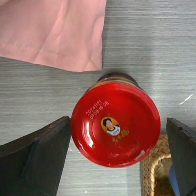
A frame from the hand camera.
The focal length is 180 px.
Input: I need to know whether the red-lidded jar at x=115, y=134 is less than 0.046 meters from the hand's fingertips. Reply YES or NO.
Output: YES
